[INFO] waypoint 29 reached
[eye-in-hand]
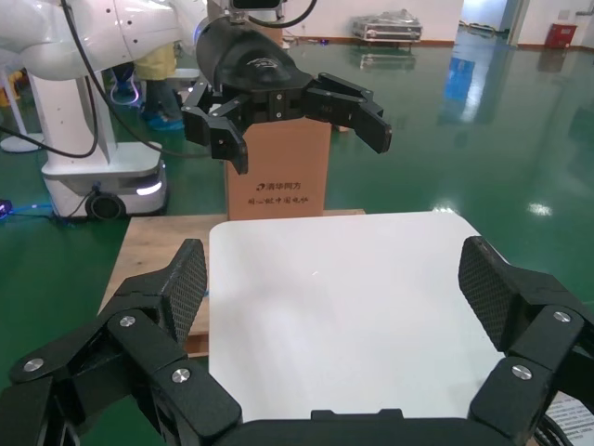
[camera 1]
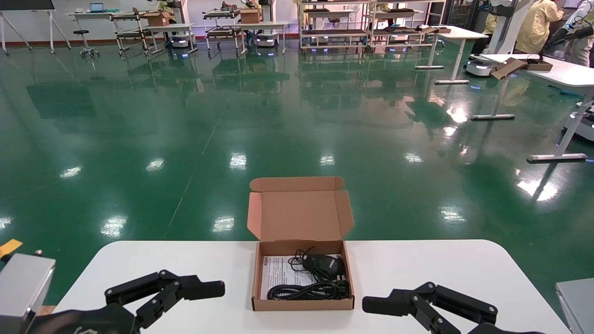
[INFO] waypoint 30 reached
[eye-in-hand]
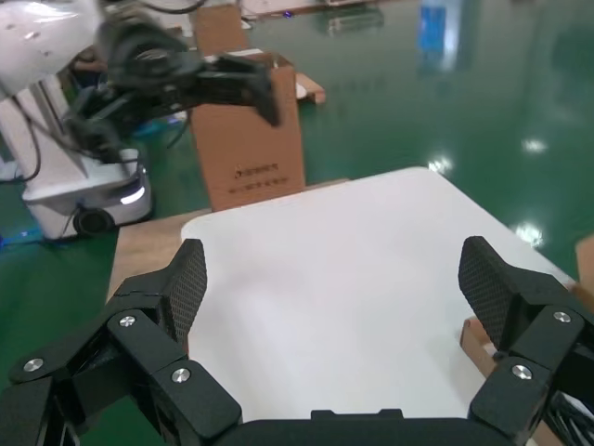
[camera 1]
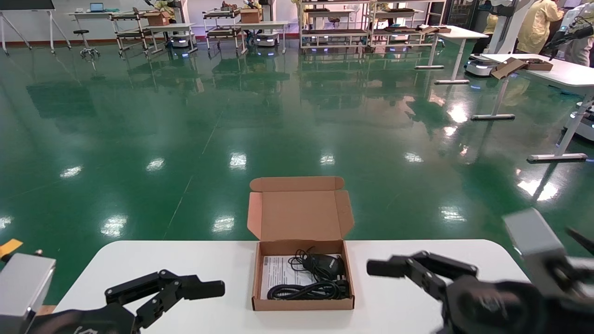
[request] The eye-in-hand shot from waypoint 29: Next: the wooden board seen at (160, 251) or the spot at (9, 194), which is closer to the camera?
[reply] The wooden board seen at (160, 251) is closest.
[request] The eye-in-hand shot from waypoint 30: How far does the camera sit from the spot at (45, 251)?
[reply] The camera is 2.20 meters from the spot at (45, 251).
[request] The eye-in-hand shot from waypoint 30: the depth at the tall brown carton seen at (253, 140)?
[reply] Depth: 1.62 meters.
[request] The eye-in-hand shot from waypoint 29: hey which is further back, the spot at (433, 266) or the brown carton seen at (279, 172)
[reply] The brown carton seen at (279, 172).
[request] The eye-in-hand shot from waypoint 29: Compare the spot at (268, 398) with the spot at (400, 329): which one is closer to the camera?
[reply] The spot at (268, 398) is closer to the camera.
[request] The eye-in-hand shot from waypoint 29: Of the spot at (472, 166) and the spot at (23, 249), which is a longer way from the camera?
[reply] The spot at (472, 166) is deeper.
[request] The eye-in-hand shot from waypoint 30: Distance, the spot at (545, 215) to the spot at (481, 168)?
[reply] About 0.50 meters, straight-line.
